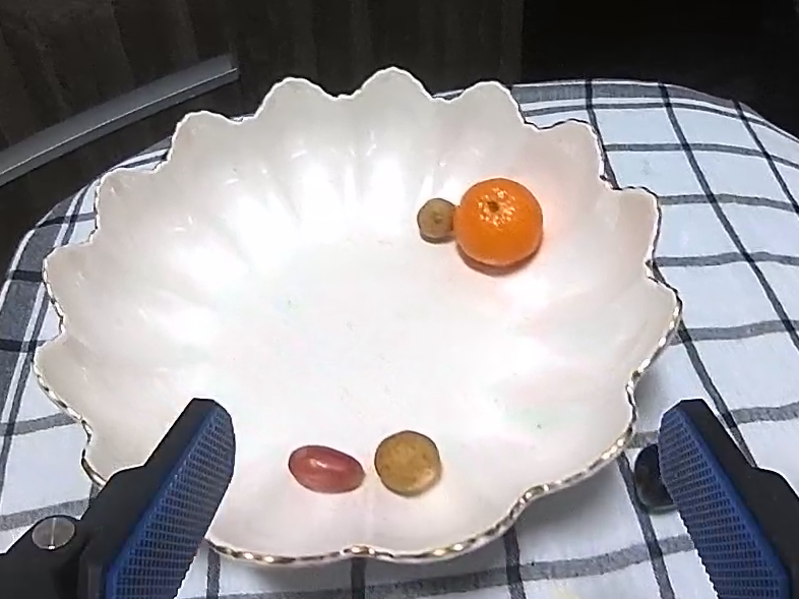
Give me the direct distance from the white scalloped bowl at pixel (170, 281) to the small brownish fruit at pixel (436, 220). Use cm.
About 14.8 centimeters
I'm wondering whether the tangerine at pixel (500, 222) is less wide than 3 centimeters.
Nope
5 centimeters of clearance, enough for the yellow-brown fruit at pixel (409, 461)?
Yep
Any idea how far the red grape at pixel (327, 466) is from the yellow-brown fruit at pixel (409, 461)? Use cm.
About 3.4 centimeters
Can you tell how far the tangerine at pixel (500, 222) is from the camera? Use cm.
About 31.4 centimeters
